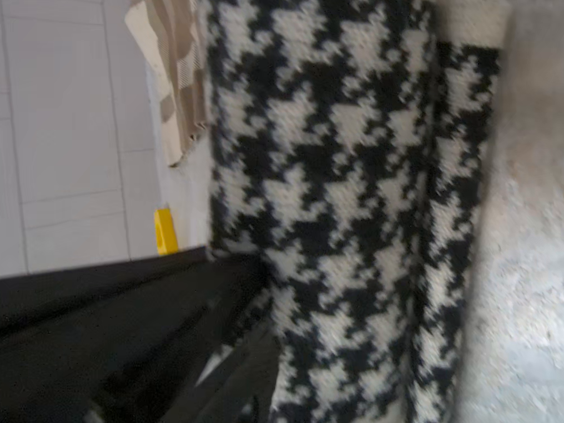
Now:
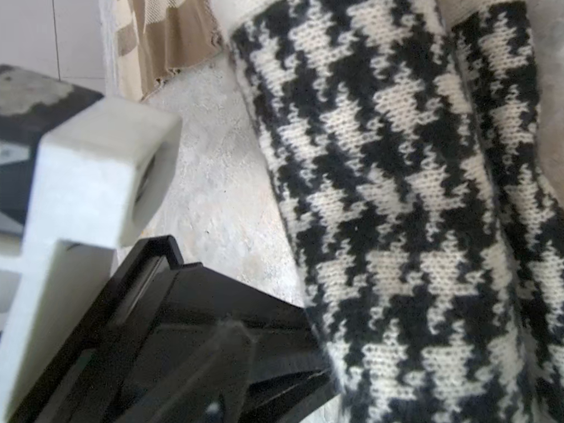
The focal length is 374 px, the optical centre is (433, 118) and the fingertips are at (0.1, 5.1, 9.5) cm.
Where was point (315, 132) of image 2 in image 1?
[256, 112]
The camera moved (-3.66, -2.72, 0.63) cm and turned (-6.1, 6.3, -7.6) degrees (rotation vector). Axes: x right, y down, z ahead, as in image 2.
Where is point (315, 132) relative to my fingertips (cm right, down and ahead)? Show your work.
Same point in image 1: (256, 112)
Lens distortion: small
Without the rotation = (256, 112) rotated by (6.1, -6.3, 7.6) degrees = (206, 42)
Parallax in x = 206 − 315 = -109 px
Pixels from centre = 206 − 433 = -227 px
Depth = (focal length × move right − pixels from centre × move ahead) ÷ parallax = (374 × (-3.66) − (-227) × 0.63) ÷ (-109) = (-1368.84 − (-143.01)) ÷ (-109) = -1225.83 ÷ (-109) = 11.2 cm
Right of the camera = (x − centre x) × depth ÷ focal length = (315 − 433) × 11.2 ÷ 374 = -3.5 cm
Down from the camera = (y − centre y) × depth ÷ focal length = (132 − 118) × 11.2 ÷ 374 = 0.4 cm
From the fingertips = (right, down, depth) − fingertips = (-3.5, 0.4, 11.2) − (0.1, 5.1, 9.5) = (-3.6, -4.7, 1.7) cm
Would closing now pinch that exact spot? no
